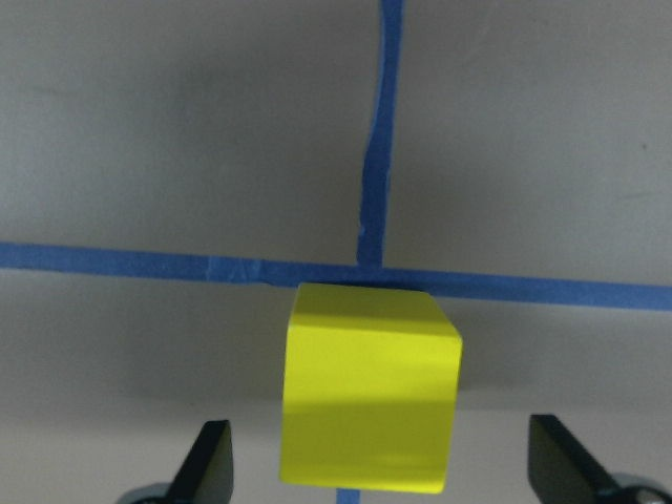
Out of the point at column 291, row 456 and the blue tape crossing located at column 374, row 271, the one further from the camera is the blue tape crossing located at column 374, row 271.
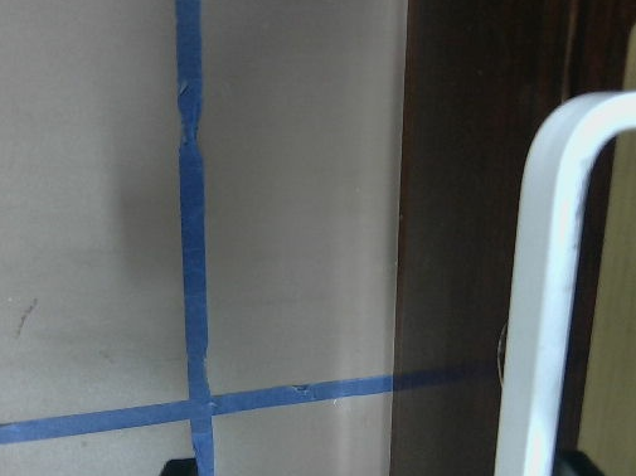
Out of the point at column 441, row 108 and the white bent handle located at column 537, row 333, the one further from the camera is the point at column 441, row 108.
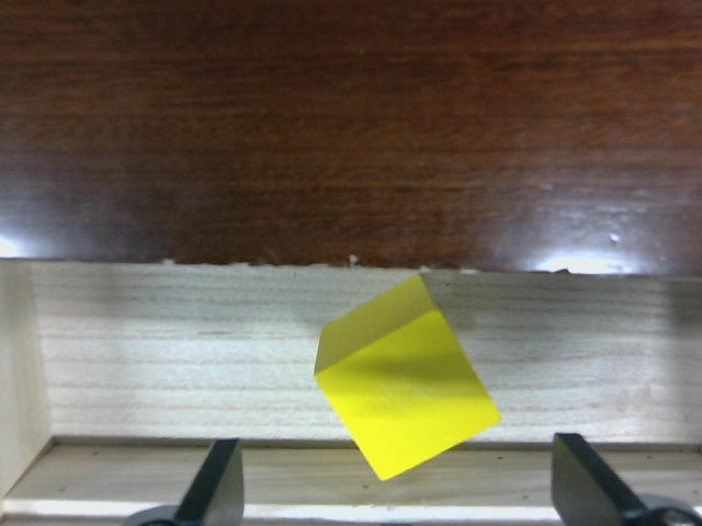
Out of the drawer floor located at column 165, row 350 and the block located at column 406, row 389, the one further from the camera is the drawer floor.
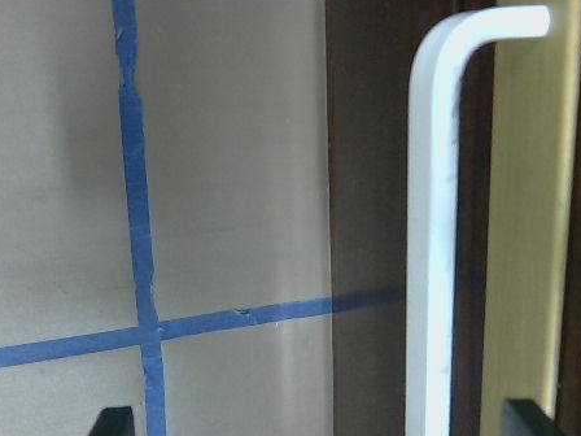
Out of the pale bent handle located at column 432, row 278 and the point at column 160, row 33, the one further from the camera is the point at column 160, row 33.
